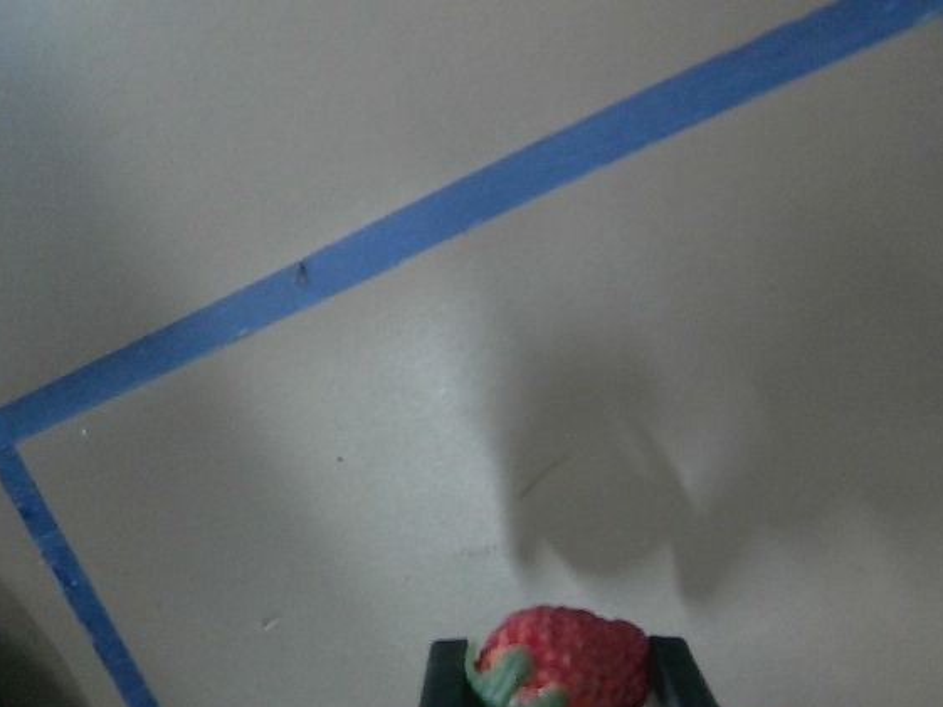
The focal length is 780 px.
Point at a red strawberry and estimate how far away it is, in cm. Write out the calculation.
Position in the image: (560, 672)
Endpoints: (483, 704), (642, 704)
Size in the image = 642 - 483 = 159 px
True size ≈ 2.9 cm
Distance = focal length * true size / size in the image = 780 * 2.9 / 159 = 14.2 cm
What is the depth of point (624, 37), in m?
0.146
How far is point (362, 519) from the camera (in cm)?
18.6
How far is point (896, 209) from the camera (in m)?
0.145
